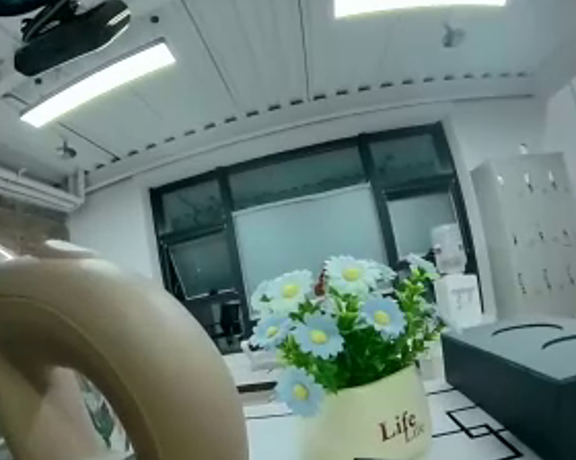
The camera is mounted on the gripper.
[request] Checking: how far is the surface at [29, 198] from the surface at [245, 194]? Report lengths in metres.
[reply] around 2.45 metres
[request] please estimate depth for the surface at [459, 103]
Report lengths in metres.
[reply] around 3.44 metres
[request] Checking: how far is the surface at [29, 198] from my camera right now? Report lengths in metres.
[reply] around 2.76 metres
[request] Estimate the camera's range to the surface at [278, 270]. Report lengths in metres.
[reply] around 3.49 metres
